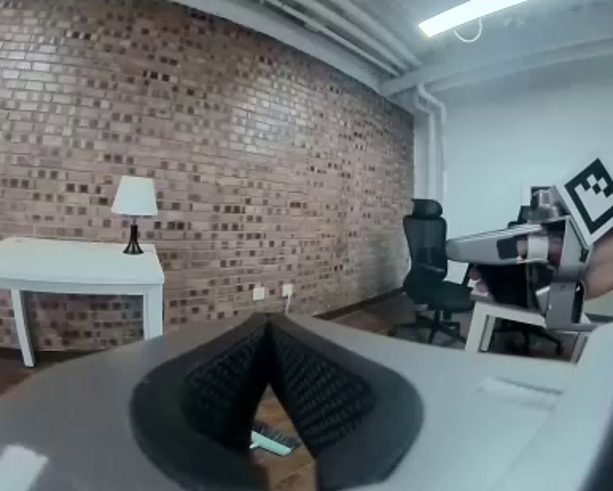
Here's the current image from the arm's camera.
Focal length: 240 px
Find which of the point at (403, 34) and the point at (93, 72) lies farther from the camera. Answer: point at (403, 34)
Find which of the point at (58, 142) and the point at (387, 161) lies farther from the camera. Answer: point at (387, 161)
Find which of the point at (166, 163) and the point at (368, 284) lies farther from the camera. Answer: point at (368, 284)
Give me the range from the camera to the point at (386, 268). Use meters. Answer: 2.88
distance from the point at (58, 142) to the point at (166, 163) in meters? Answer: 0.64
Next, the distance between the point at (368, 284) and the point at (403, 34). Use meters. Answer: 2.79
